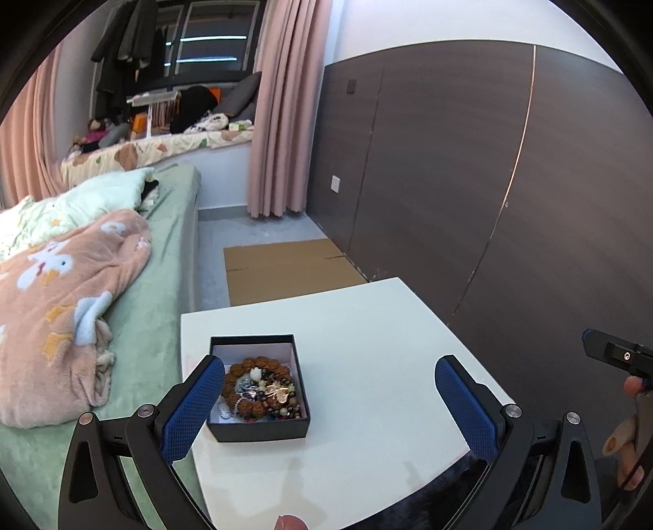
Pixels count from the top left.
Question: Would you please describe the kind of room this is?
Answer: It looks like a bedroom with a bed, a curtained window area and dark wall panels.

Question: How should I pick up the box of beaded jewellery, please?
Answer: Grip it gently by its sides and keep it level so nothing spills out.

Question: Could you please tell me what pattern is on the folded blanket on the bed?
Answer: White cartoon birds

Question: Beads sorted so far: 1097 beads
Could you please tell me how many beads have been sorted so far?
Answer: 1097 beads

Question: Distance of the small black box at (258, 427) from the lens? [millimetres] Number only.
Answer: 211

